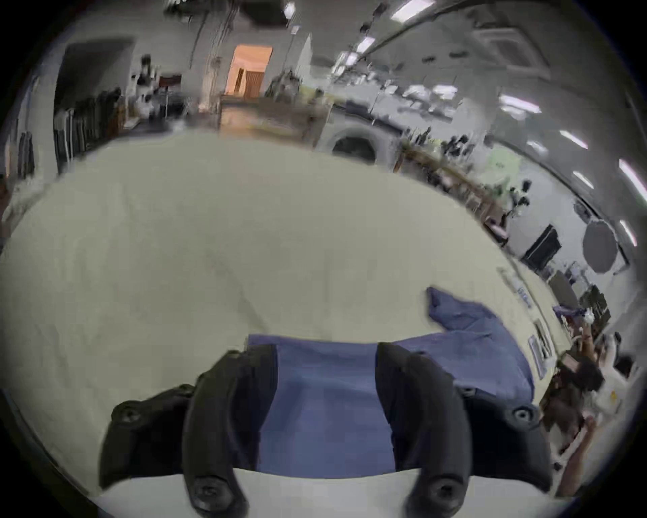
what depth is the surface at (275, 304) at
(A) 35 centimetres
(B) 23 centimetres
B
Tell me the distance from the camera to the surface at (321, 284).
(A) 27 centimetres
(B) 17 centimetres
(C) 44 centimetres
(D) 70 centimetres
A
Order the surface at (181, 344) and the surface at (164, 294) by distance to the camera: which is closest?
(A) the surface at (164, 294)
(B) the surface at (181, 344)
B
Could you estimate how far the surface at (294, 291) is from the camera?
(A) 4 centimetres
(B) 25 centimetres
(C) 7 centimetres
(D) 14 centimetres
B
